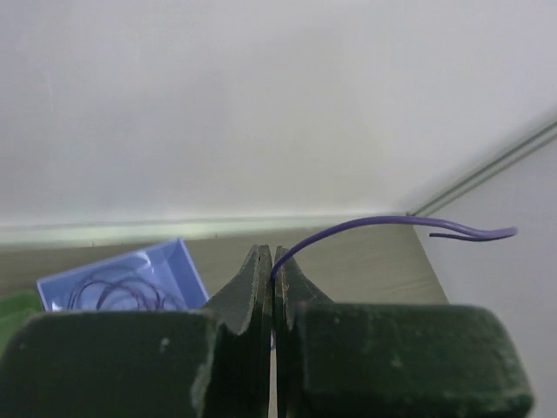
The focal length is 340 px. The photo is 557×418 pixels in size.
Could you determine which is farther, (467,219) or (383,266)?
(467,219)

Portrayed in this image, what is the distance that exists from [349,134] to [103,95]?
12.45 inches

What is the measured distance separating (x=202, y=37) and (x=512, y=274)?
73.8 cm

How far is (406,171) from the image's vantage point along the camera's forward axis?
2.160 feet

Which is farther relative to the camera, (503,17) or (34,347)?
(503,17)

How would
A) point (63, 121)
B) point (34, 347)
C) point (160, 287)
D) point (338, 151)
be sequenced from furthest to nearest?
point (338, 151)
point (160, 287)
point (63, 121)
point (34, 347)

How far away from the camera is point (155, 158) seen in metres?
0.413

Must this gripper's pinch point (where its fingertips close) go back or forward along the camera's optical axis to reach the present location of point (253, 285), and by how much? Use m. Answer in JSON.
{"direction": "back", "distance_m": 0.054}

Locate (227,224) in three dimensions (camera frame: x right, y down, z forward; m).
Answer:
(-0.091, 0.023, 0.602)

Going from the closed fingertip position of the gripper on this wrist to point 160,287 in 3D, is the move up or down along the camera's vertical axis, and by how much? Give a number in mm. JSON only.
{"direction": "down", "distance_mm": 91}

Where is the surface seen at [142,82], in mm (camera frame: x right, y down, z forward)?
(-126, -118, 312)

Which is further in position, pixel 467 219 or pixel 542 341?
pixel 467 219

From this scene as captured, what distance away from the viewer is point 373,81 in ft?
1.325

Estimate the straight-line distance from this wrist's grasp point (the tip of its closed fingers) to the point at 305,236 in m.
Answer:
0.518

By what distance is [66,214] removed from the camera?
46.1 cm

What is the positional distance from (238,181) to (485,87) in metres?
0.379

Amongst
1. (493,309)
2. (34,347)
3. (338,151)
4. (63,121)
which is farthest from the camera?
(493,309)

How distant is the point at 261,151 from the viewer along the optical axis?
0.464 metres

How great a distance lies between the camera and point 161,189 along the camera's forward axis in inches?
18.65

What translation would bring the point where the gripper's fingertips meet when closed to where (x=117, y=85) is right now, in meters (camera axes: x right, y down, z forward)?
(-0.143, -0.132, 0.158)

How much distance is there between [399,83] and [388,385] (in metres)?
0.448

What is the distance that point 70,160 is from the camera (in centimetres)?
37.3

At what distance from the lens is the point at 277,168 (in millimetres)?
514

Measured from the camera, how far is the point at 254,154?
0.465 meters

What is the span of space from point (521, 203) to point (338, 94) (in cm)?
51.6

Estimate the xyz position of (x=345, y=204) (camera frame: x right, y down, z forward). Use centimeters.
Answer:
(14.0, -1.4, 71.9)

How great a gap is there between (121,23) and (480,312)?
0.308m
